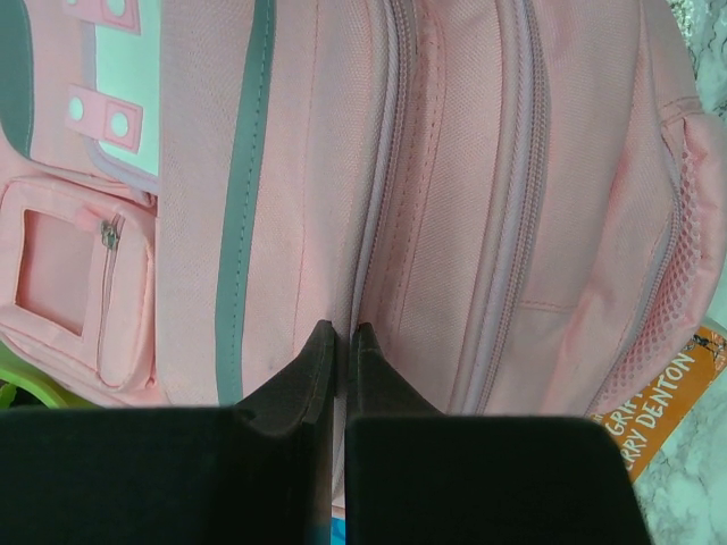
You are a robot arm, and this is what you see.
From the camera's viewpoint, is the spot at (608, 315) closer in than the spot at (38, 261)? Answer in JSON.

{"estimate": true}

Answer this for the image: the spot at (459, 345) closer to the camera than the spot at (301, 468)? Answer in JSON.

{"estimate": false}

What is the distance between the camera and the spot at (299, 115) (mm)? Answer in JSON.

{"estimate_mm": 145}

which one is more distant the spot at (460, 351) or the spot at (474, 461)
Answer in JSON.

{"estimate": "spot at (460, 351)"}

